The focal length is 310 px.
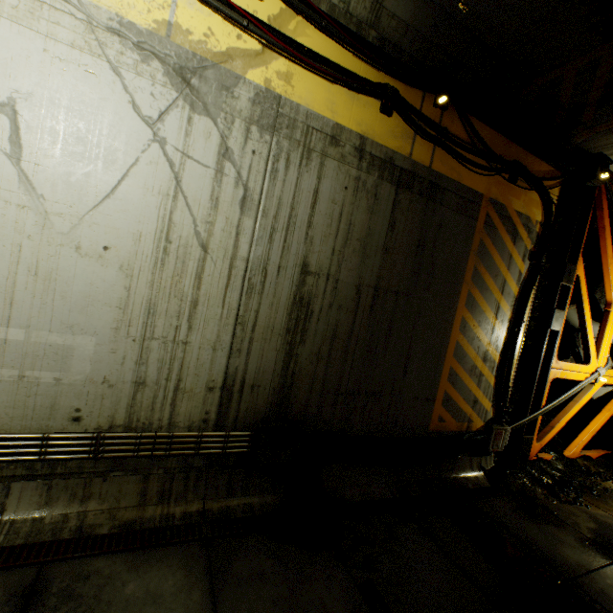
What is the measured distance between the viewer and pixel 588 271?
377 inches

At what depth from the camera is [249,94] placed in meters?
3.71

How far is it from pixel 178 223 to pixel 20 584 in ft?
12.0

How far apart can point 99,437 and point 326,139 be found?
4649 mm

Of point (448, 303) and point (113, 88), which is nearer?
point (113, 88)

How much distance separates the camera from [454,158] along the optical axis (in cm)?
509

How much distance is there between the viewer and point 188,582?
3.00 meters

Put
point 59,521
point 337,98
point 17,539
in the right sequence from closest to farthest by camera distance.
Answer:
point 17,539, point 59,521, point 337,98

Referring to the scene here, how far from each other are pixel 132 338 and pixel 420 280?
4.32 metres

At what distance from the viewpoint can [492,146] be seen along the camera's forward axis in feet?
17.8

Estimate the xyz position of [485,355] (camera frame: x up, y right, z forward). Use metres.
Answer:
(-0.98, 3.55, 6.09)

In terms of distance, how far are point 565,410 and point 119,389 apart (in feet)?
32.4

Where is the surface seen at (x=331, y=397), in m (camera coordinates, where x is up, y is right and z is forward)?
(-1.42, 0.39, 4.76)

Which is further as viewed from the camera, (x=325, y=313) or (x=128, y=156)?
(x=325, y=313)

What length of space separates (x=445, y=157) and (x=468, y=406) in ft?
15.3

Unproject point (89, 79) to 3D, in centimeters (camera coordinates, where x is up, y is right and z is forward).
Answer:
(228, -219, 309)

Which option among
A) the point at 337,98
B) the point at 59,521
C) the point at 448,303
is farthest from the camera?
the point at 448,303

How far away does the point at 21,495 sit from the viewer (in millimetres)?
3281

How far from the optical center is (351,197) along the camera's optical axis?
444cm

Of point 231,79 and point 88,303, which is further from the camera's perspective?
point 231,79

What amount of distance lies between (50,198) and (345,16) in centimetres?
425

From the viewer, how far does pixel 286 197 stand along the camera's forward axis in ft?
13.3

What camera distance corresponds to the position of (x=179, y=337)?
3.75 metres
